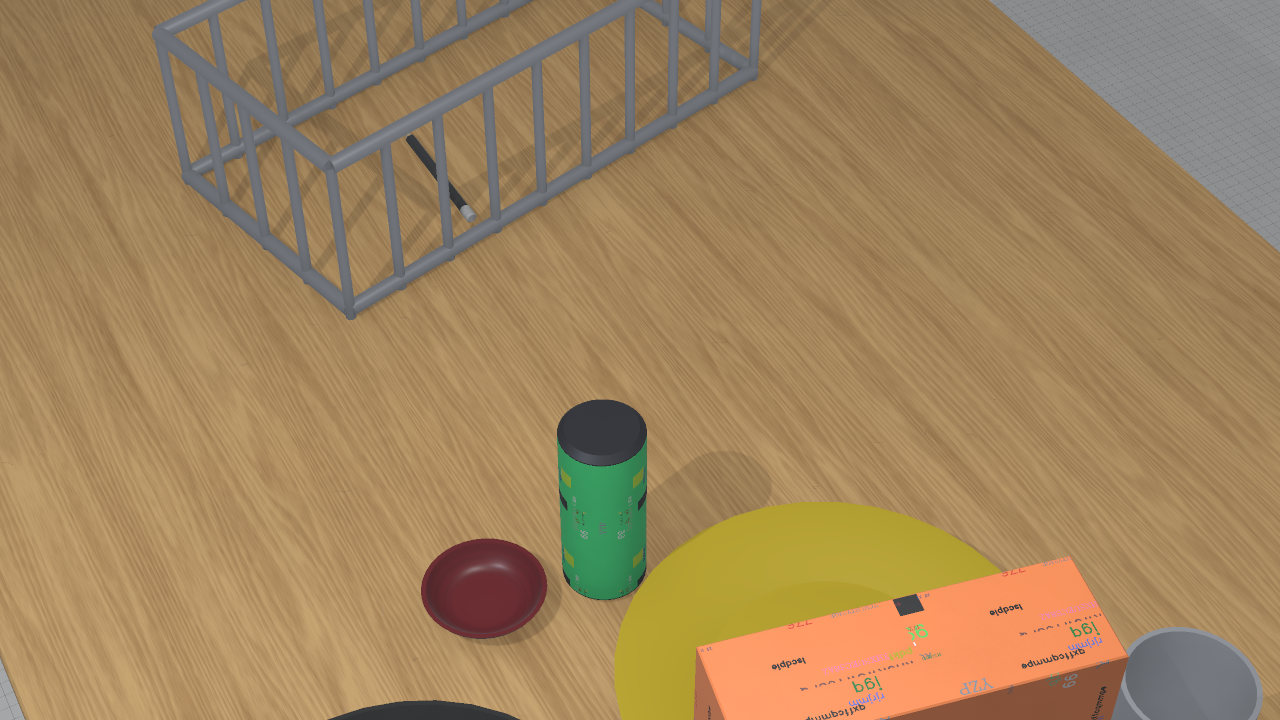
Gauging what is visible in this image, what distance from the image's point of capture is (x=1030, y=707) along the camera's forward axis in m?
0.884

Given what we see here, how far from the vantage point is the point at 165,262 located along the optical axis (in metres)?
1.479

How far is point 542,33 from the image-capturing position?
66.07 inches

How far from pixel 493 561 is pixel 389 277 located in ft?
0.892

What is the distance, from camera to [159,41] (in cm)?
143.6

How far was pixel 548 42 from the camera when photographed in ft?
4.686

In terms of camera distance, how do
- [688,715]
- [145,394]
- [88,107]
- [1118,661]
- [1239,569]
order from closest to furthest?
1. [1118,661]
2. [688,715]
3. [1239,569]
4. [145,394]
5. [88,107]

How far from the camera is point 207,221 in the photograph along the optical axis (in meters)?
1.511

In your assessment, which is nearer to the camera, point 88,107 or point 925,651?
point 925,651

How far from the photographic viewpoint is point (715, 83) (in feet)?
5.237

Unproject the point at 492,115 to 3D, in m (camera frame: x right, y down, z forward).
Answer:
(-0.104, -0.173, 1.424)

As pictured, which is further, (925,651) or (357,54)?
(357,54)

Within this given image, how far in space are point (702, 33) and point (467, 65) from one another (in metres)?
0.195

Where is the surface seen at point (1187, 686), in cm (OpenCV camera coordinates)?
(30.8, 18.4, 113.2)

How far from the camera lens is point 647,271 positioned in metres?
1.472

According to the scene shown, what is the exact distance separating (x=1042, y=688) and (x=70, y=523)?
69.2cm

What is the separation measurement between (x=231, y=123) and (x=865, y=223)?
0.488m
